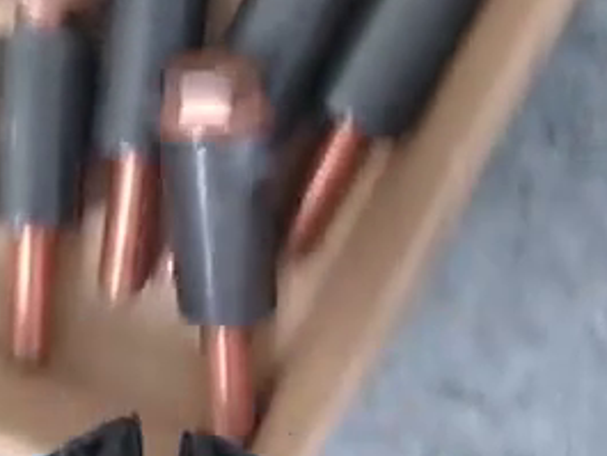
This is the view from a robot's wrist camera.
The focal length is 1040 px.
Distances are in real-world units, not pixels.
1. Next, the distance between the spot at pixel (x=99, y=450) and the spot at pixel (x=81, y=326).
8.7 centimeters
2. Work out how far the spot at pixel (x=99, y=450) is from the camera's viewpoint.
12.1 centimeters
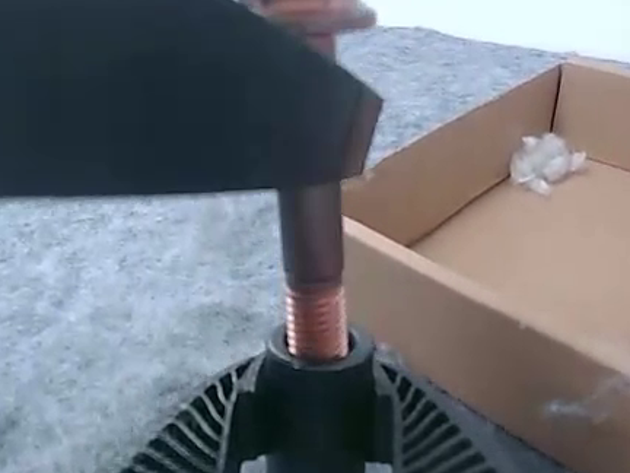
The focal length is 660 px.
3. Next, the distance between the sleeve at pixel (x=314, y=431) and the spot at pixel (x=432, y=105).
29.0 centimeters
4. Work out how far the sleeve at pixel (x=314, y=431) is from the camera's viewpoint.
11.3 centimeters
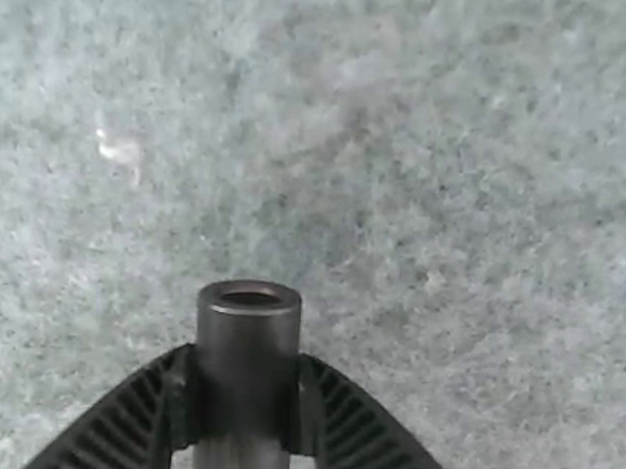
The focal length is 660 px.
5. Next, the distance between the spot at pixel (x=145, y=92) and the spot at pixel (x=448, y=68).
5.9 centimeters
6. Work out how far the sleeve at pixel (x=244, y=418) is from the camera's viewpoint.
11.5 centimeters
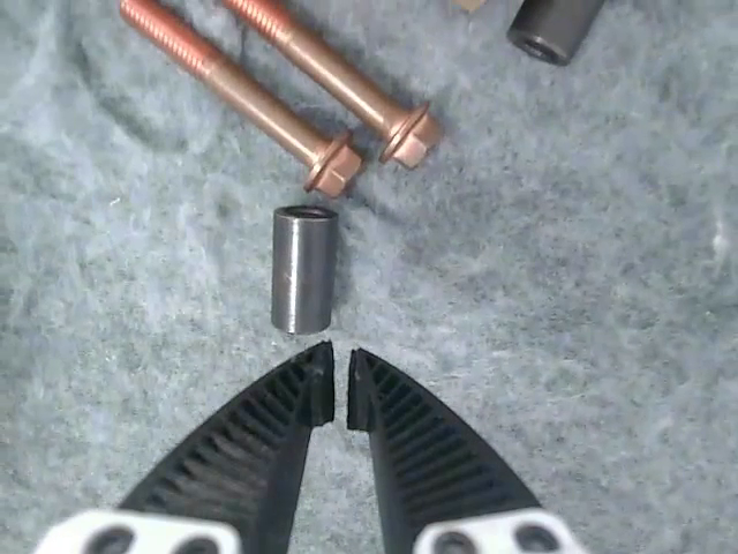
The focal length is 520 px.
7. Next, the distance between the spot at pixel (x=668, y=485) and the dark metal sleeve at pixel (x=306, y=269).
14.3 centimeters
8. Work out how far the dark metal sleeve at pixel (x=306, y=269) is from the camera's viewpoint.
14.8 centimeters
